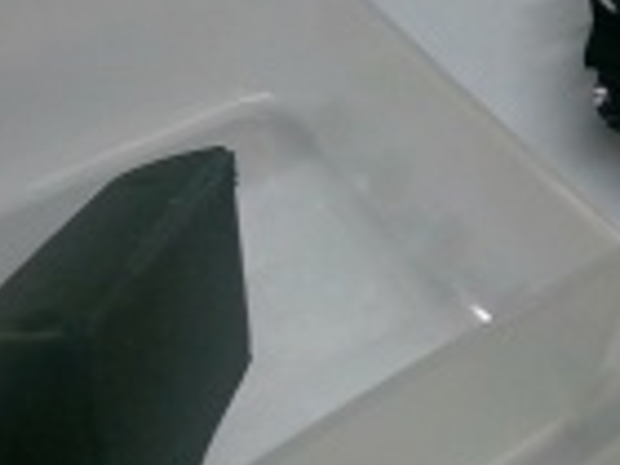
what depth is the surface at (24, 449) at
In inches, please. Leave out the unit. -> 3.1
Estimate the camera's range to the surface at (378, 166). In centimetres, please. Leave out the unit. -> 25.6
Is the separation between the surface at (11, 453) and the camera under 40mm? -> no
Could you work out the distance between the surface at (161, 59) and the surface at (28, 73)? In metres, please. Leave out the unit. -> 0.034
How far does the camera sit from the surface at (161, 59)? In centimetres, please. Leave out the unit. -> 26.7
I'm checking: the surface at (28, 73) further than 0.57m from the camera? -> no
